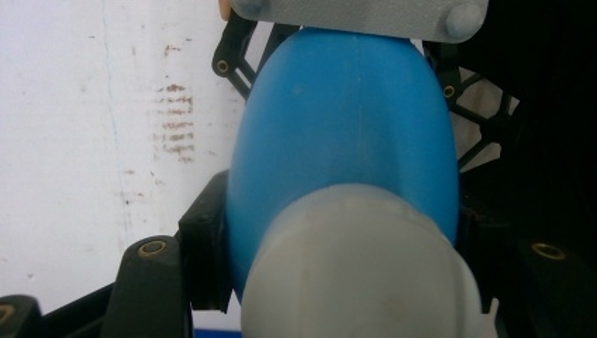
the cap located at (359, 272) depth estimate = 5.4 cm
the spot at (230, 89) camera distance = 30.4 cm
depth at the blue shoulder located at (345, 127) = 7.3 cm
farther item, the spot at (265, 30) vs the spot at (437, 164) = the spot at (265, 30)
